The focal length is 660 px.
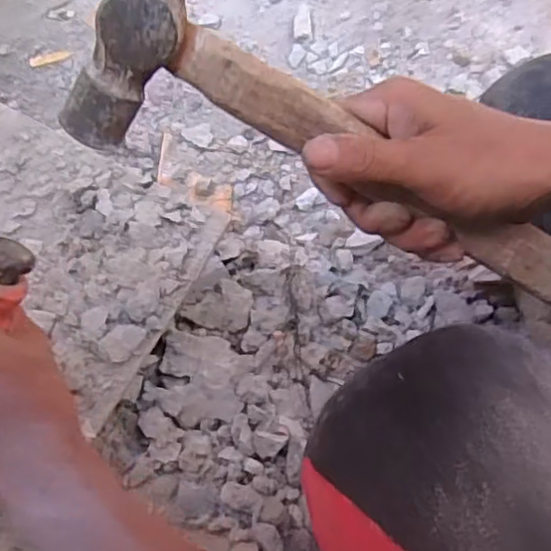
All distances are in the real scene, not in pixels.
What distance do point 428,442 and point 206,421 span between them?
408 mm

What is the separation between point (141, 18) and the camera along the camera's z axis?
0.284 meters

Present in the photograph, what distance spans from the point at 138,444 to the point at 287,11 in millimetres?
574

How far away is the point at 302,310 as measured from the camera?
699 mm

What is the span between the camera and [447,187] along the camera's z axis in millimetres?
306

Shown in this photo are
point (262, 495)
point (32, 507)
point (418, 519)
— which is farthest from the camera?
point (262, 495)

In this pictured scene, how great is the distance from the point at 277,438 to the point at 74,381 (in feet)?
0.609

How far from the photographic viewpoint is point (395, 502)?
22.5 centimetres

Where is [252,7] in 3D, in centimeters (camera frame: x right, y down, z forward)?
(-3.1, -35.2, 84.7)

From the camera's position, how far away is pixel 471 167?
0.303 metres

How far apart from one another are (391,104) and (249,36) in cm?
57.2

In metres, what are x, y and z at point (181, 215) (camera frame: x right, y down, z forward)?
(-0.089, -0.057, 0.616)

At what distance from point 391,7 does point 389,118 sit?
1.977 feet

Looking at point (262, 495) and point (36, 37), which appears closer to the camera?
point (262, 495)

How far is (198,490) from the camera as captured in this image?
0.584 metres

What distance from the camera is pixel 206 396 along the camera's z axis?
60.3 cm

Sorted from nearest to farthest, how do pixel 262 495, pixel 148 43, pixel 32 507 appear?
pixel 148 43, pixel 32 507, pixel 262 495

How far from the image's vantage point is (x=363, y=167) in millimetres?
306

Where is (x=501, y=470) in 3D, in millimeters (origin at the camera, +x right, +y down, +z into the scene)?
(73, 62, 215)

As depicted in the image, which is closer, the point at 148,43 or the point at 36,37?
the point at 148,43

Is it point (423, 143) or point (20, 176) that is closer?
point (423, 143)

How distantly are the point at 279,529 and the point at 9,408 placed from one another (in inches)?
12.44

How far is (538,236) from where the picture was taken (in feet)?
1.155
